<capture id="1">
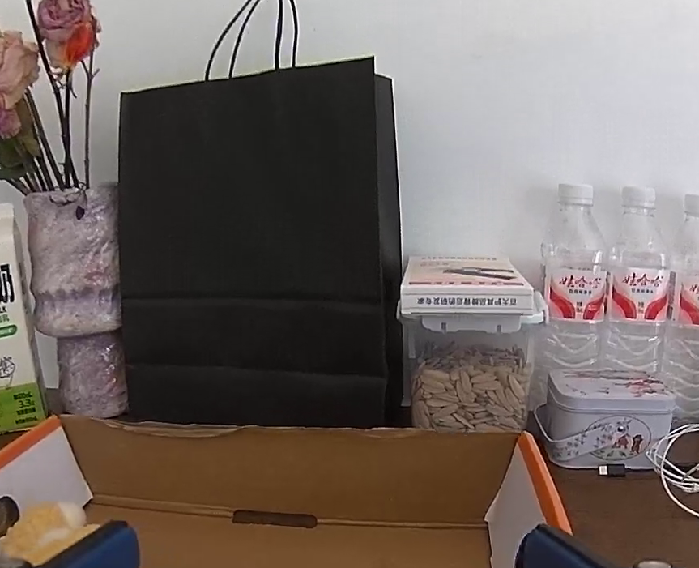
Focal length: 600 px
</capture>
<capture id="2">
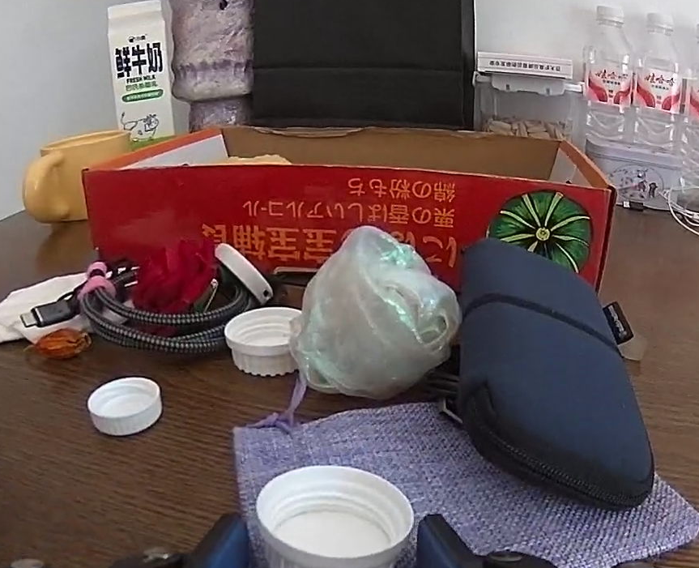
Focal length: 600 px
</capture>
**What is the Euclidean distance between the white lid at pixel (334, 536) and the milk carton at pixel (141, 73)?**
27.4 in

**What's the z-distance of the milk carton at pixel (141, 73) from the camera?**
27.3 in

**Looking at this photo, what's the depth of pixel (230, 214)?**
14.0 in

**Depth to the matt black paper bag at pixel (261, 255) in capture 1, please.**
20.2 in

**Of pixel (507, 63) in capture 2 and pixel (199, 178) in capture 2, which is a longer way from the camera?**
Pixel (507, 63) in capture 2

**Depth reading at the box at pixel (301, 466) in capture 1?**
14.8 in

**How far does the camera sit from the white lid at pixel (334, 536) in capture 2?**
5.3 in

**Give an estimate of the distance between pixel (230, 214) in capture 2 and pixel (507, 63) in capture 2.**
14.4 in

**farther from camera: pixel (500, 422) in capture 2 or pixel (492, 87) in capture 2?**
Pixel (492, 87) in capture 2

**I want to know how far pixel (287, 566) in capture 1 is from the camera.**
13.2 in

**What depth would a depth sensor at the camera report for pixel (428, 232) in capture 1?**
23.2 in

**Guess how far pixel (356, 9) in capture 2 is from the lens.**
25.5 in

